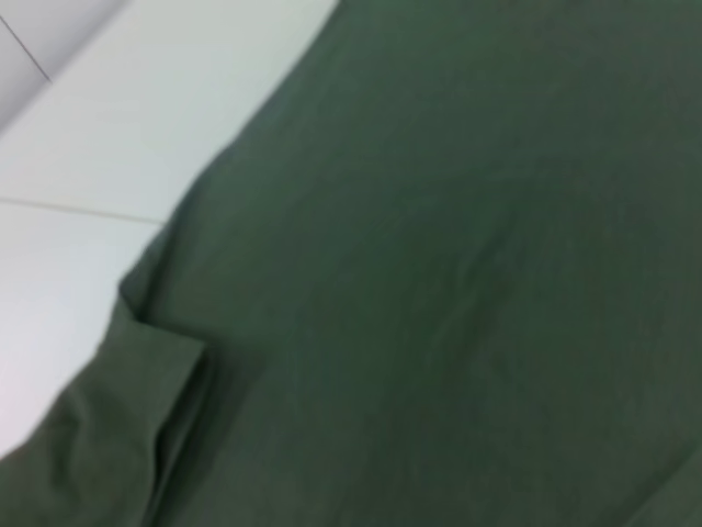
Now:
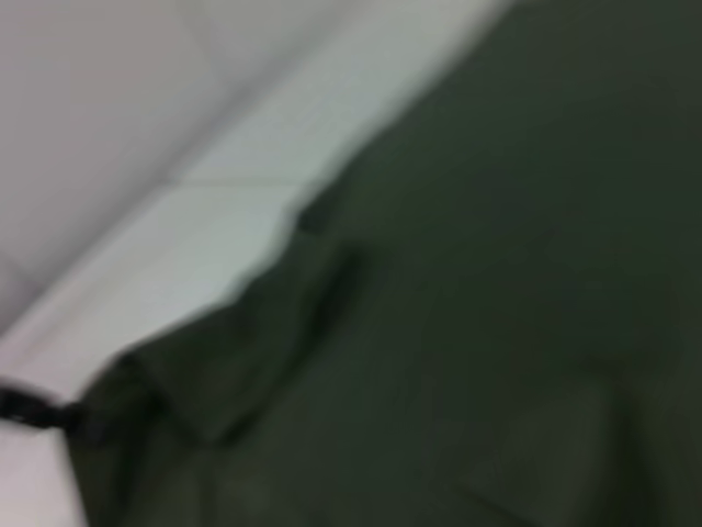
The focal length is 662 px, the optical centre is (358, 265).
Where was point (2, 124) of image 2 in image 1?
out of view
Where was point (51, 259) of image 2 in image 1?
out of view
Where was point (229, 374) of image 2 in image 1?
out of view
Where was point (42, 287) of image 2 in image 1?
out of view
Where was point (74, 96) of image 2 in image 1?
out of view
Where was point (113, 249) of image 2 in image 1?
out of view
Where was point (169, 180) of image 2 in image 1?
out of view
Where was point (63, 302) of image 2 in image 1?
out of view
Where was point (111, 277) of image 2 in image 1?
out of view
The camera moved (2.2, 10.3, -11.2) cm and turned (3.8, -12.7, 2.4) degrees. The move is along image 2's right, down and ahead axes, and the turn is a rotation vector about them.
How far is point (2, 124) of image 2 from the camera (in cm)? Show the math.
In image 1: out of view, so can't triangulate
Depth ≈ 78.5 cm
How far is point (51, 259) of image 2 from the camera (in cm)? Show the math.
In image 1: out of view, so can't triangulate
Depth ≈ 85.0 cm
